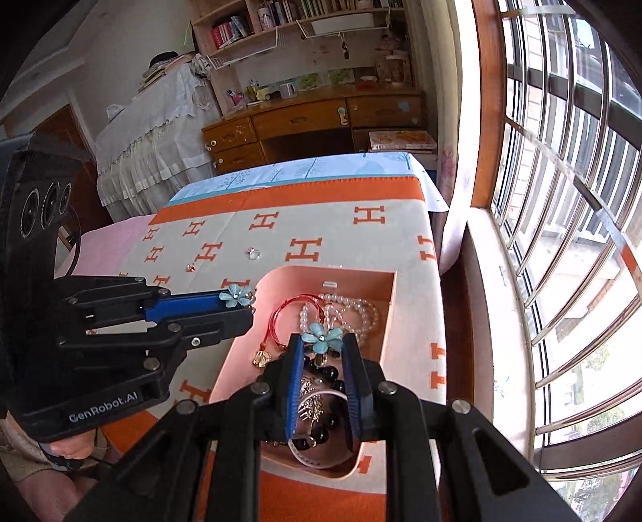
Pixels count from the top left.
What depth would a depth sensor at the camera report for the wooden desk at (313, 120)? 0.999 m
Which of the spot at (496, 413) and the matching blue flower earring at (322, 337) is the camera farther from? The spot at (496, 413)
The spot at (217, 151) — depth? 1.220 m
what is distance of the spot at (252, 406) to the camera 0.070 m
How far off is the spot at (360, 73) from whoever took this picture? 1.123 m
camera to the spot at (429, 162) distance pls 0.760 m
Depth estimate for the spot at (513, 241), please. 0.625 m
